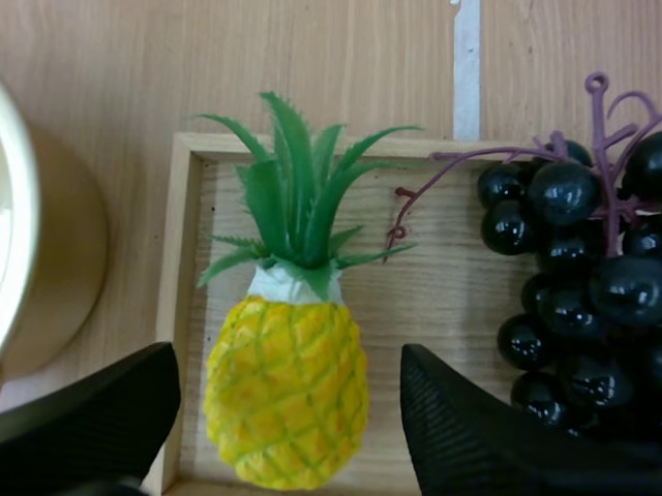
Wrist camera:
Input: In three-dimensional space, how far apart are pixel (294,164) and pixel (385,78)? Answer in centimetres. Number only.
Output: 9.3
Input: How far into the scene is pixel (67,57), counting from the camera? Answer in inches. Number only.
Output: 8.2
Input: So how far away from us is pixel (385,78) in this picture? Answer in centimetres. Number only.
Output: 19.3
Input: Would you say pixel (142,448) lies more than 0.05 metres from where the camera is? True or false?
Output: true
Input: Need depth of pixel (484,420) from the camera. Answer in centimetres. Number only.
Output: 7.1
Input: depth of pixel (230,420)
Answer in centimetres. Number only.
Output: 12.4
